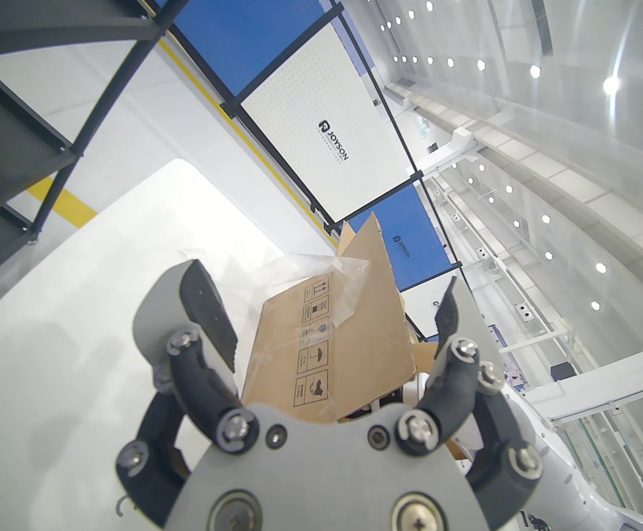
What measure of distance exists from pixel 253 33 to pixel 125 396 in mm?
2381

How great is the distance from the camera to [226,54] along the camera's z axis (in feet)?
5.881

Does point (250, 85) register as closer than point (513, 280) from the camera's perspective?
Yes

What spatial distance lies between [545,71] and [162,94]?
552.4cm

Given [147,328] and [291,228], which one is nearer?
[147,328]

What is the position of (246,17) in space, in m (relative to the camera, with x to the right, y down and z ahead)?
(-0.544, -1.780, 1.642)

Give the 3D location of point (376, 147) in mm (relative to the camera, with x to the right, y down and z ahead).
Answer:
(514, -1092, 2228)

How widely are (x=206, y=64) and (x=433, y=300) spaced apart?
372.8 cm

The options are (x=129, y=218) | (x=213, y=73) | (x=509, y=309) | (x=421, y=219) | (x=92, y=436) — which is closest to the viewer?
(x=92, y=436)

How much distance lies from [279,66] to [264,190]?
955 mm

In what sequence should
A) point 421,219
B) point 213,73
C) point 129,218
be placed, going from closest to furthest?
point 129,218, point 213,73, point 421,219

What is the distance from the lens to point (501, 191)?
5.580 metres

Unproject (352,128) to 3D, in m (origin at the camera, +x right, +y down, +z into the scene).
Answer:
(0.273, -1.214, 2.118)

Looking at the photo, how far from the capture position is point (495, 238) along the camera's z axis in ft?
20.017

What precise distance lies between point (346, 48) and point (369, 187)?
116.0 centimetres

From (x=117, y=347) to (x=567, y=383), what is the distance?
637.3 centimetres

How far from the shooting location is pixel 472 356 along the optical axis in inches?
3.06

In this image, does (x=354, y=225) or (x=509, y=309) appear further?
(x=509, y=309)

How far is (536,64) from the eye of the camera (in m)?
3.530

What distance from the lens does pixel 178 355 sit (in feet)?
0.245

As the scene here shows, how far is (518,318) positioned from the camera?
541.6 cm

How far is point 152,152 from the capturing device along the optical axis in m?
1.205

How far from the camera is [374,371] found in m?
0.206
